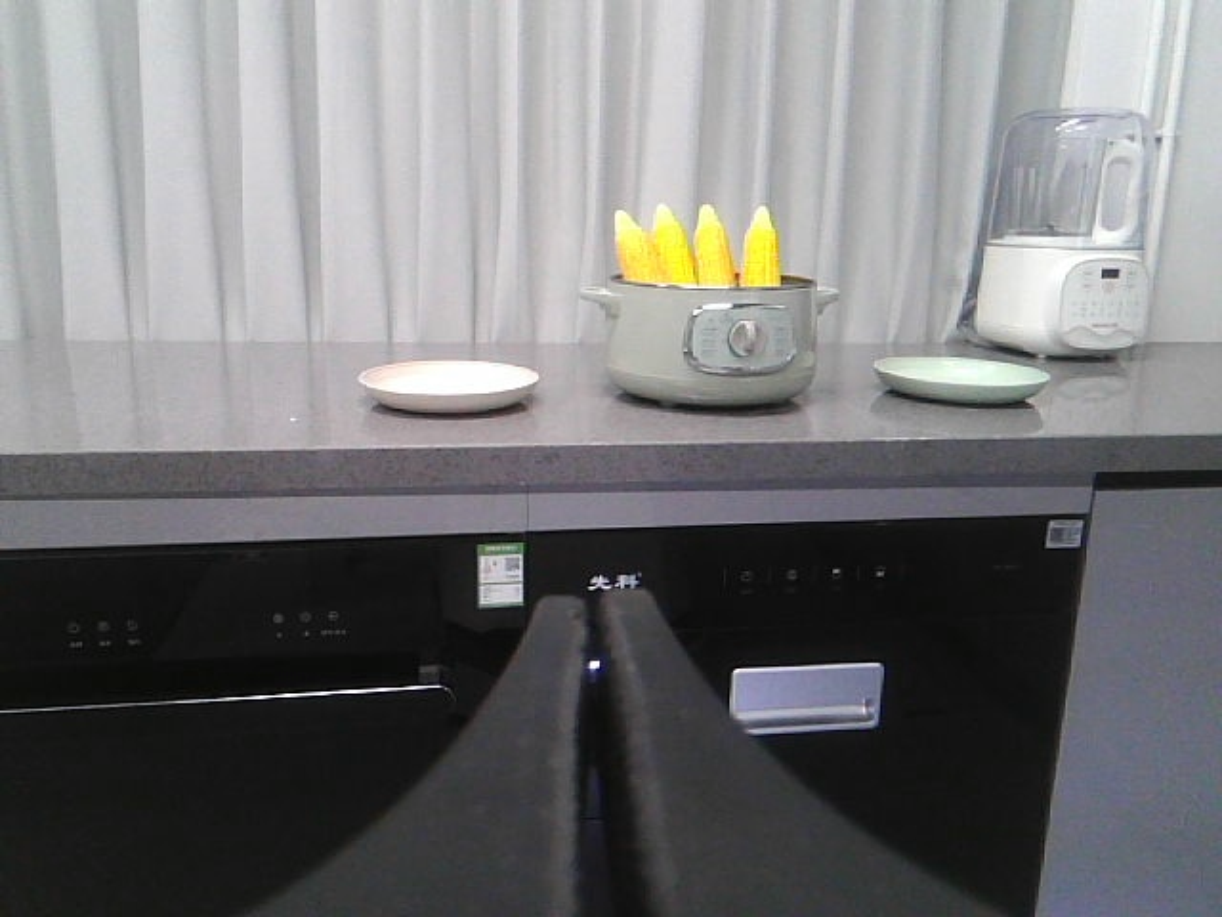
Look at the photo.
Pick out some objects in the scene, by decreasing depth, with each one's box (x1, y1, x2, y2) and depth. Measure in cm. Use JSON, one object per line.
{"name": "white blender", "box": [976, 109, 1153, 355], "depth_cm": 137.5}
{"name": "white shallow bowl", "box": [874, 357, 1050, 405], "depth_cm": 120.3}
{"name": "yellow corn cob", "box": [695, 204, 737, 287], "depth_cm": 114.9}
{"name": "yellow corn cob", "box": [653, 204, 697, 285], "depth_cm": 114.7}
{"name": "yellow corn cob", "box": [741, 206, 781, 287], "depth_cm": 111.9}
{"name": "yellow corn cob", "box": [615, 210, 663, 283], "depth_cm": 109.5}
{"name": "white shallow bowl", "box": [359, 361, 538, 413], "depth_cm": 107.4}
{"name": "gray cooking pot", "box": [580, 275, 838, 407], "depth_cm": 97.9}

